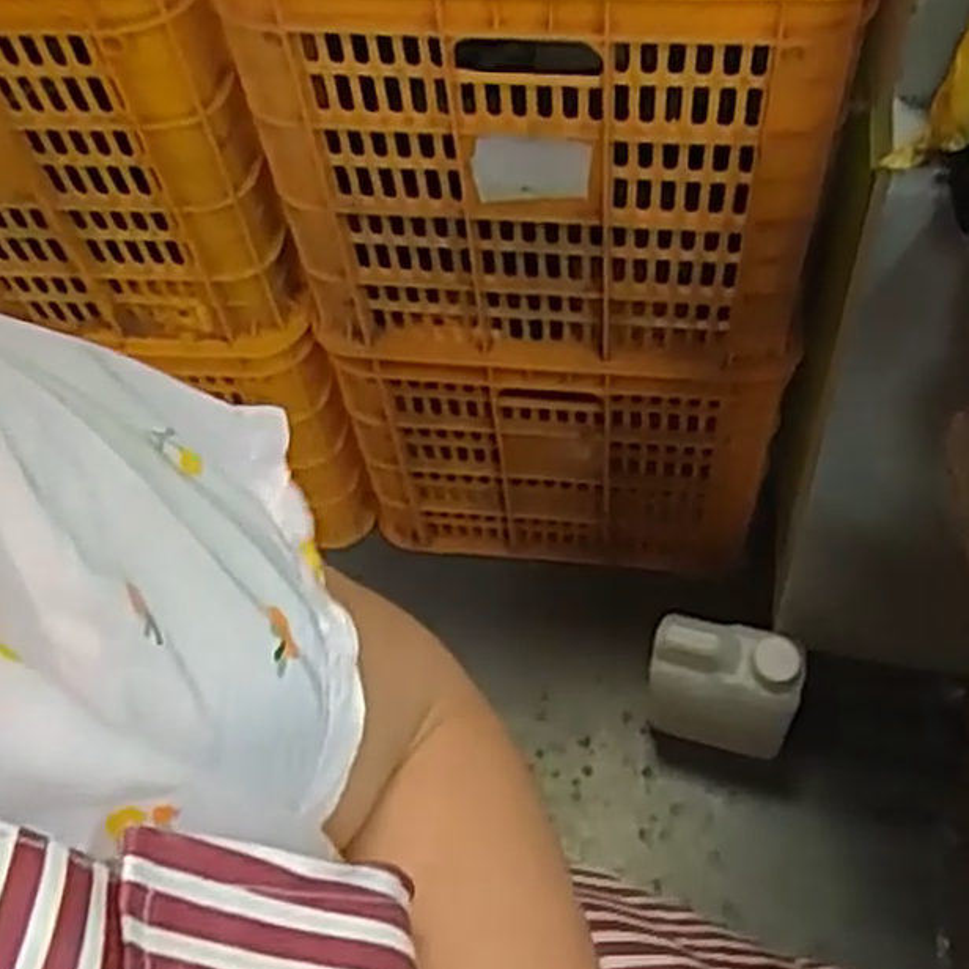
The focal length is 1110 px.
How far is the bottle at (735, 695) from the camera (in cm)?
103.0
